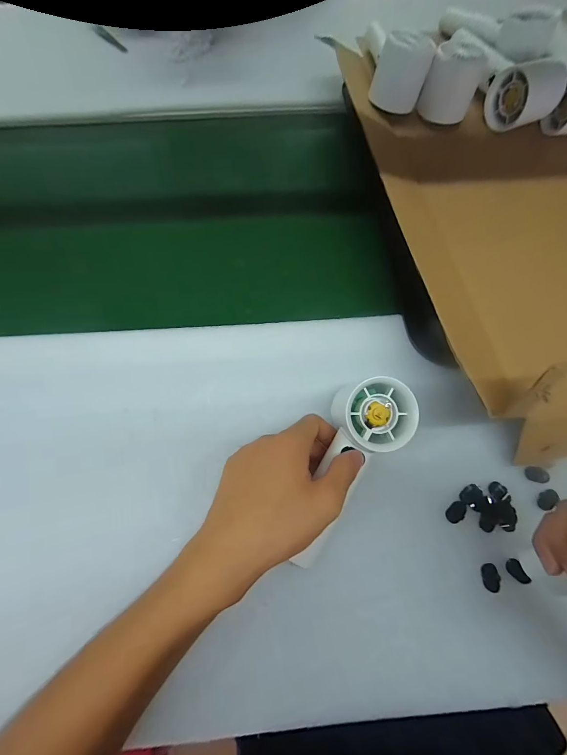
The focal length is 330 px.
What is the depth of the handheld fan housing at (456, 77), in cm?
36.1
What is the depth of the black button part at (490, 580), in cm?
26.0
